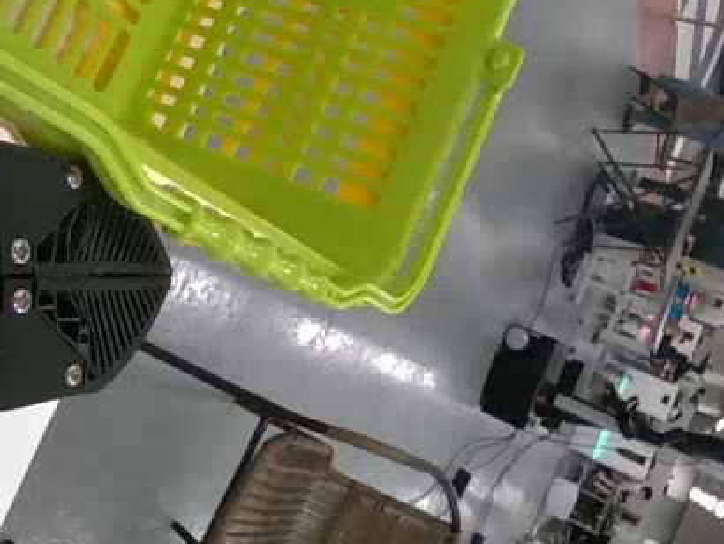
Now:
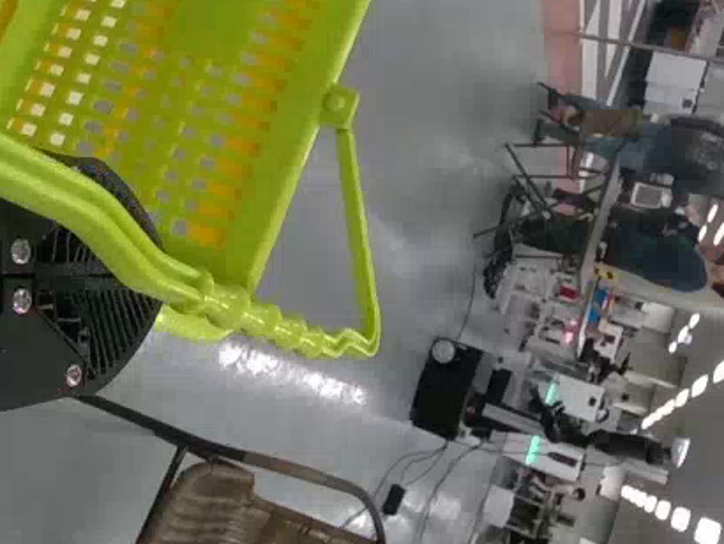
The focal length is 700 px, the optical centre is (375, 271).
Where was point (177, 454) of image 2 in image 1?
[260, 424]
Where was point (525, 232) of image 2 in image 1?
[607, 221]
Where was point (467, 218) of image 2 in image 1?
[548, 204]
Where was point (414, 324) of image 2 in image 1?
[488, 309]
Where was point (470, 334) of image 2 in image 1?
[543, 323]
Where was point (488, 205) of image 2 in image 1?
[571, 192]
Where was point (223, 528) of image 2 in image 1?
[300, 499]
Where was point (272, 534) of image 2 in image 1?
[348, 508]
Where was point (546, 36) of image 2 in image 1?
[640, 18]
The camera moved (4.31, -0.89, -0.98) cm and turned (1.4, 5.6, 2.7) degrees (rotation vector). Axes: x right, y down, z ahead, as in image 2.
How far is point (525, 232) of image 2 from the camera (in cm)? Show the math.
Match in image 1: (607, 221)
Lens distortion: small
With the camera's turn undone = (607, 221) rotated by (-1.4, -5.6, -2.7) degrees = (531, 230)
Parallax in x = 531 - 525 = 6 px, too small to triangulate
Depth by eye ≈ 562.3 cm
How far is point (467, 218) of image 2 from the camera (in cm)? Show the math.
Match in image 1: (548, 204)
Lens distortion: small
With the camera's turn undone = (548, 204) rotated by (-1.4, -5.6, -2.7) degrees = (474, 216)
Parallax in x = 474 - 467 = 7 px, too small to triangulate
Depth by eye ≈ 436.7 cm
